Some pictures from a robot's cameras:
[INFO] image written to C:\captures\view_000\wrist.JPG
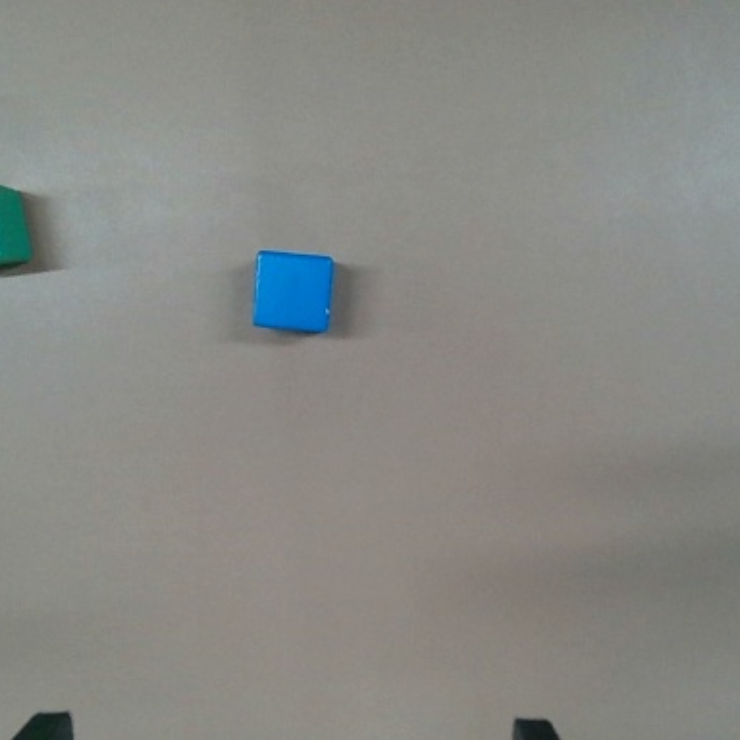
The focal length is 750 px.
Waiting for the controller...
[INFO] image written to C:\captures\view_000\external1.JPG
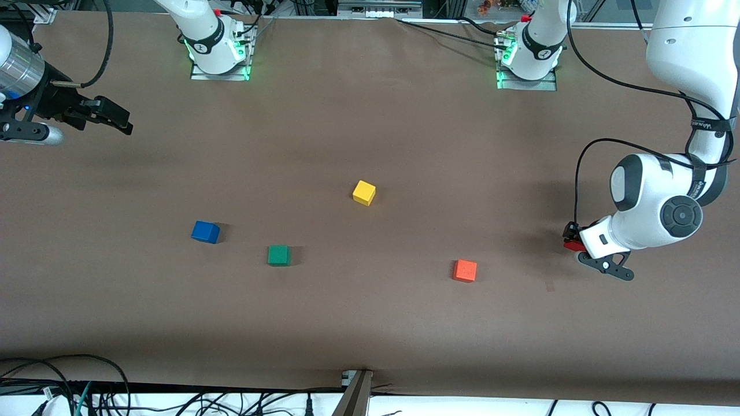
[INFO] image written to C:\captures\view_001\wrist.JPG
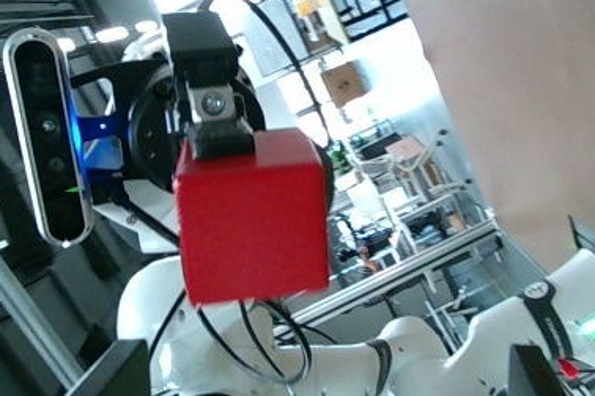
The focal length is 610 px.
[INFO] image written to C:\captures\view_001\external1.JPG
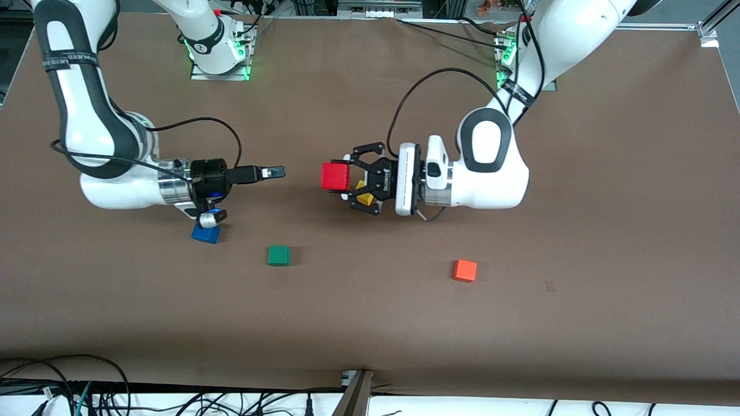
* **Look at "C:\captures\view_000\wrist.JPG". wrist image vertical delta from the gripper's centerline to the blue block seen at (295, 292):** up 13.4 cm
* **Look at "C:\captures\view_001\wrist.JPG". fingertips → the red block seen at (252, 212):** 6.1 cm
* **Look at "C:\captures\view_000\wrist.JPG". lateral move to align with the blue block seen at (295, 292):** left 2.1 cm
